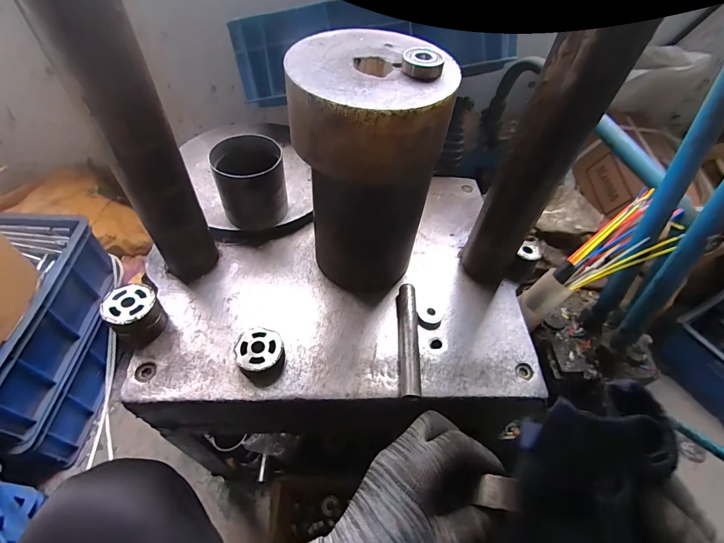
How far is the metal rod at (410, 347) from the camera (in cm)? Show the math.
Opposite edges: (405, 283), (410, 397)
True size ≈ 13.3 cm
Apparent size = √((410 - 405)² + (397 - 283)²) = 114 px
Focal length ≈ 360 px
Depth = focal length × true size / apparent size = 360 × 13.3 / 114 = 42.0 cm
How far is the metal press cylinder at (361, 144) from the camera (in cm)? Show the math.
Opposite edges: (371, 29), (371, 292)
True size ≈ 29.2 cm
Apparent size = 292 - 29 = 263 px
Depth = focal length × true size / apparent size = 360 × 29.2 / 263 = 40.0 cm
